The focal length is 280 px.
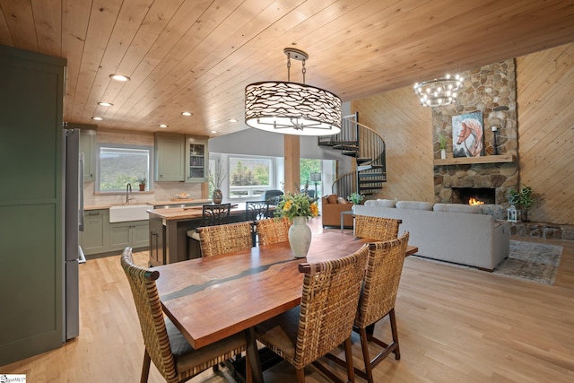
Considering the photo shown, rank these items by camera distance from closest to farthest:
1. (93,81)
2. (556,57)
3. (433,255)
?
(93,81) < (433,255) < (556,57)

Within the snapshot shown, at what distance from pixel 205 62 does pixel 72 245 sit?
191 centimetres

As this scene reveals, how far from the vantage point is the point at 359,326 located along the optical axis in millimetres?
1751

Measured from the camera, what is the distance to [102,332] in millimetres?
2445

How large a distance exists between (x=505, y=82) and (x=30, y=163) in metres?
8.75

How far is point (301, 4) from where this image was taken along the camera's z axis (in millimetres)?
1496

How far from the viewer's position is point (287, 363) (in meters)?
2.03

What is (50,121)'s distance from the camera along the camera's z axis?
7.15 feet

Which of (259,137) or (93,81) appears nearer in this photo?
(93,81)

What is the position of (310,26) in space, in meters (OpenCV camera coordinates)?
(0.15, -1.02, 1.72)

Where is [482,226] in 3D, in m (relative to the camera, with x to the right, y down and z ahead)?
(2.66, 0.48, 3.80)

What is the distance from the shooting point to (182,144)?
19.5ft

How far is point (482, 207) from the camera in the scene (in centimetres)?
400

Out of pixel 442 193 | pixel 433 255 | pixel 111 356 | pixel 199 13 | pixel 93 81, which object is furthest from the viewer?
pixel 442 193

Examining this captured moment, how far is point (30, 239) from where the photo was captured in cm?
210

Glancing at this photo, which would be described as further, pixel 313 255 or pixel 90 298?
pixel 90 298

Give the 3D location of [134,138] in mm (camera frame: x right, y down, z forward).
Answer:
(-3030, -1049, 5520)

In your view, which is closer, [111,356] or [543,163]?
[111,356]

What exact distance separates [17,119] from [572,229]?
8.63 metres

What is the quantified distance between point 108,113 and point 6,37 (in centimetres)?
235

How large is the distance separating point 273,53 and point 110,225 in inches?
170

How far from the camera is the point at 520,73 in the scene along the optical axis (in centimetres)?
641

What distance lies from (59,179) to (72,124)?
331 cm
